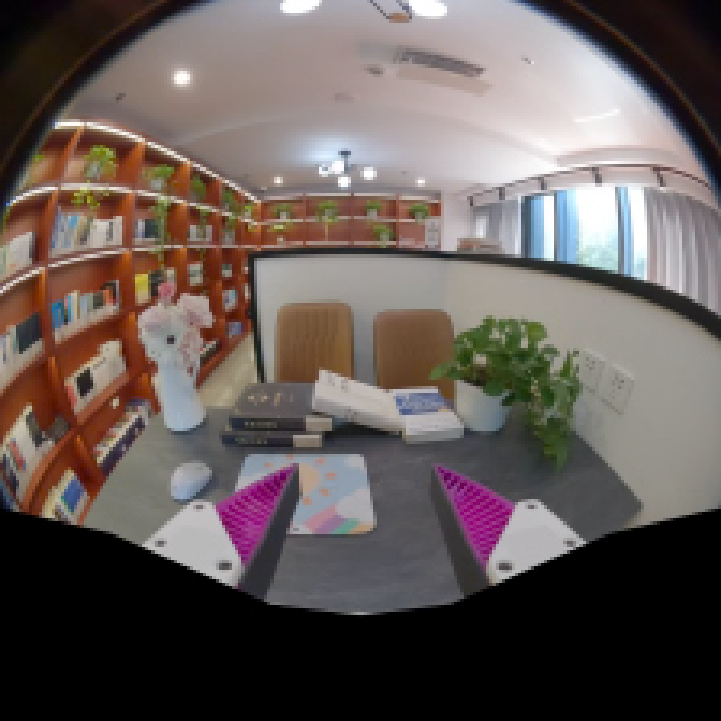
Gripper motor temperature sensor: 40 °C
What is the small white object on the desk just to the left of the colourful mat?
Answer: A computer mouse
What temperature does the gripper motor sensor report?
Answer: The gripper motor sensor reports 40 °C.
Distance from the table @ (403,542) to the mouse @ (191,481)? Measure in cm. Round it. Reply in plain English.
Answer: The table @ (403,542) lies at a distance from the mouse @ (191,481) of about 39 centimeters.
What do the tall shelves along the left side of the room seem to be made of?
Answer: Reddish-brown wood
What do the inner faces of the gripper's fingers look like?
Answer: They are magenta with a row of ridges or ribs.
